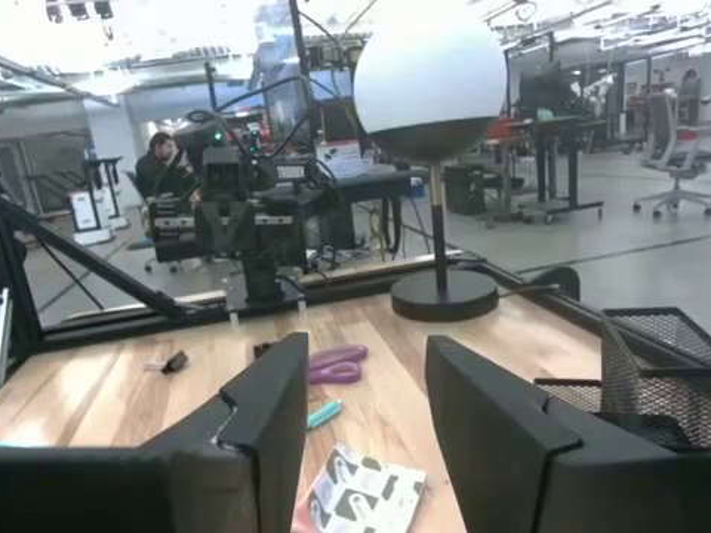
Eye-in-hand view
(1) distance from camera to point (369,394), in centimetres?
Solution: Close to 49.5 cm.
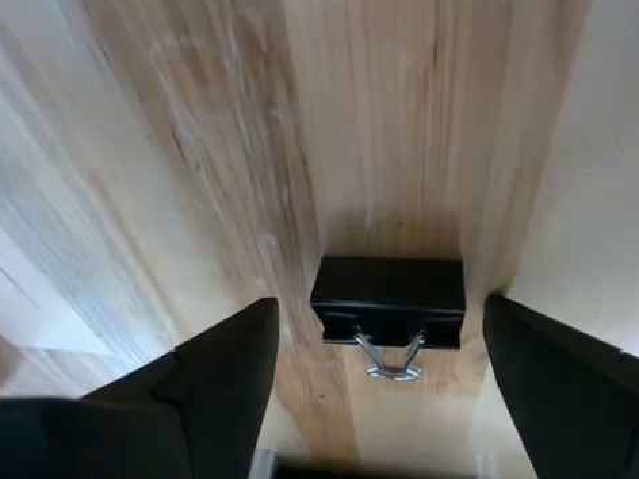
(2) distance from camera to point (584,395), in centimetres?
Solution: Close to 6.7 cm.
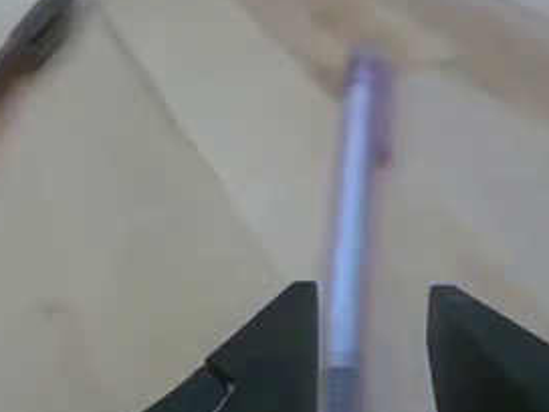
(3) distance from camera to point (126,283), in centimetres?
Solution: Close to 15.7 cm.
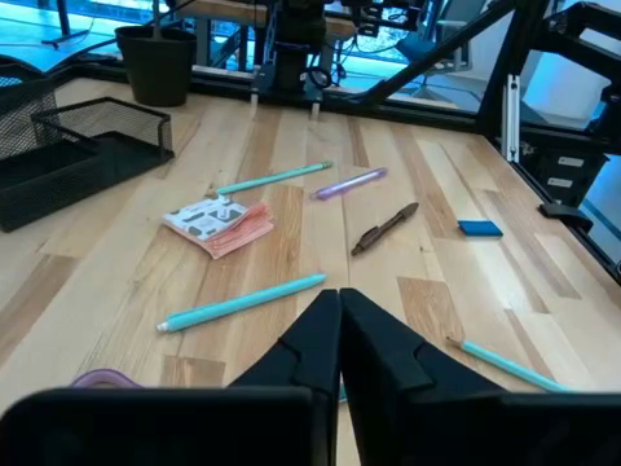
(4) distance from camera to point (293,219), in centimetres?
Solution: Close to 43.0 cm.
